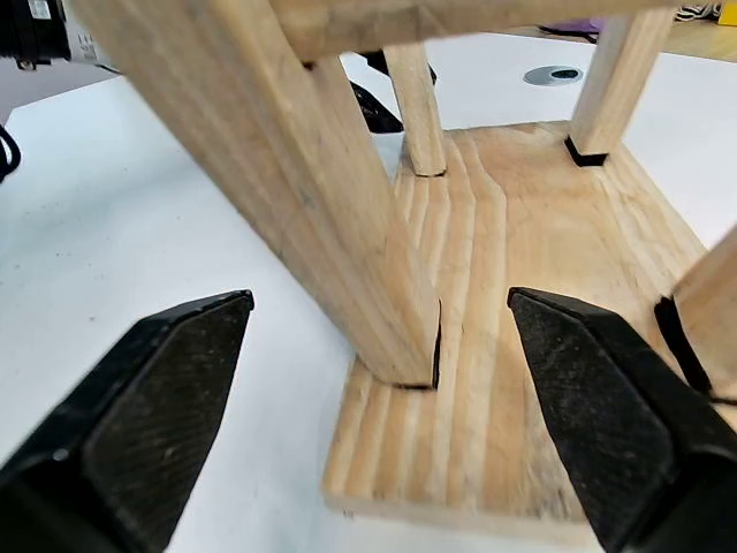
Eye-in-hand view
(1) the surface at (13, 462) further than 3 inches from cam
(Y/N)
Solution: N
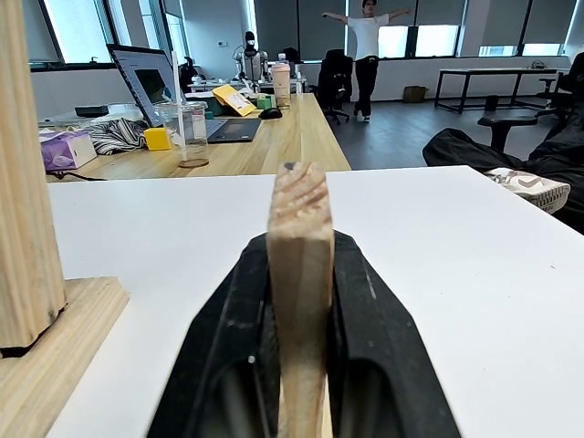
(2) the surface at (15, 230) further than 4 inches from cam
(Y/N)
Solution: Y
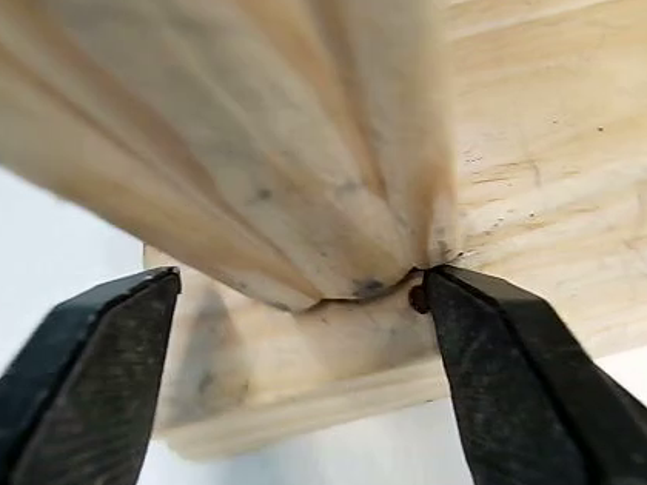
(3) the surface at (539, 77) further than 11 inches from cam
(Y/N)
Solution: N
